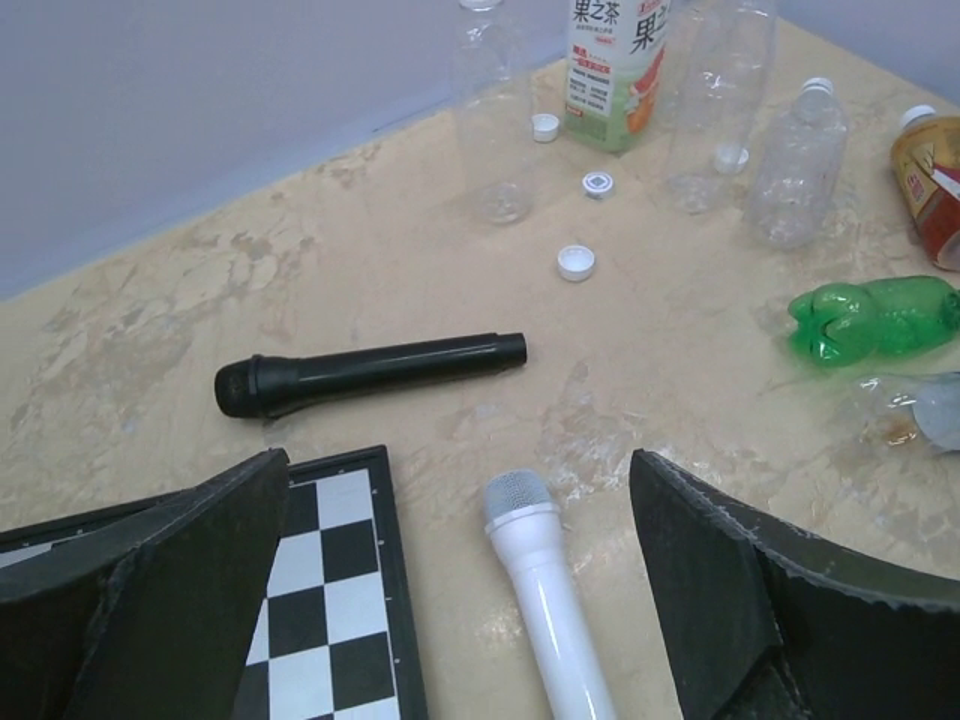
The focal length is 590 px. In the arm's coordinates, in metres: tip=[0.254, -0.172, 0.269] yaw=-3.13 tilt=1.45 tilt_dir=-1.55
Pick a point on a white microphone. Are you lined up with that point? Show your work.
White microphone: pixel (525, 531)
Where the gripper would land if lowered vertically: (504, 643)
Offset right in the picture ≈ 0.016 m
Offset up in the picture ≈ 0.053 m
Picture right, in the arm's axes = (cos(yaw), sin(yaw)) = (cos(-3.13), sin(-3.13)) = (-1.000, -0.012)
Picture up, in the arm's axes = (-sin(yaw), cos(yaw)) = (0.012, -1.000)
Move = offset right × picture right + offset up × picture up = 0.016 × (-1.000, -0.012) + 0.053 × (0.012, -1.000) = (-0.015, -0.053) m
Goal = tip + move = (0.254, -0.172) + (-0.015, -0.053) = (0.239, -0.225) m
Distance to move = √((-0.015)² + (-0.053)²) = 0.055 m
Lined up (within 0.02 m)? 0.055 ≥ 0.02, so no
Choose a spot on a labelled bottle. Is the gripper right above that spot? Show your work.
Labelled bottle: pixel (491, 68)
Where the gripper would land if lowered vertically: (504, 643)
Offset right in the picture ≈ 0.006 m, ignoring height (the point only appears left of the landing spot because of the viewpoint)
Offset up in the picture ≈ 0.365 m
Picture right, in the arm's axes = (cos(yaw), sin(yaw)) = (cos(-3.13), sin(-3.13)) = (-1.000, -0.012)
Picture up, in the arm's axes = (-sin(yaw), cos(yaw)) = (0.012, -1.000)
Move = offset right × picture right + offset up × picture up = 0.006 × (-1.000, -0.012) + 0.365 × (0.012, -1.000) = (-0.002, -0.365) m
Goal = tip + move = (0.254, -0.172) + (-0.002, -0.365) = (0.252, -0.537) m
Distance to move = √((-0.002)² + (-0.365)²) = 0.365 m
Lined up (within 0.02 m)? 0.365 ≥ 0.02, so no
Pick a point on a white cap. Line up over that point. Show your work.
White cap: pixel (575, 261)
Where the gripper would land if lowered vertically: (504, 643)
Offset right in the picture ≈ 0.069 m
Offset up in the picture ≈ 0.300 m
Picture right, in the arm's axes = (cos(yaw), sin(yaw)) = (cos(-3.13), sin(-3.13)) = (-1.000, -0.012)
Picture up, in the arm's axes = (-sin(yaw), cos(yaw)) = (0.012, -1.000)
Move = offset right × picture right + offset up × picture up = 0.069 × (-1.000, -0.012) + 0.300 × (0.012, -1.000) = (-0.065, -0.301) m
Goal = tip + move = (0.254, -0.172) + (-0.065, -0.301) = (0.189, -0.473) m
Distance to move = √((-0.065)² + (-0.301)²) = 0.308 m
Lined up already (within 0.02 m)? 0.308 ≥ 0.02, so no
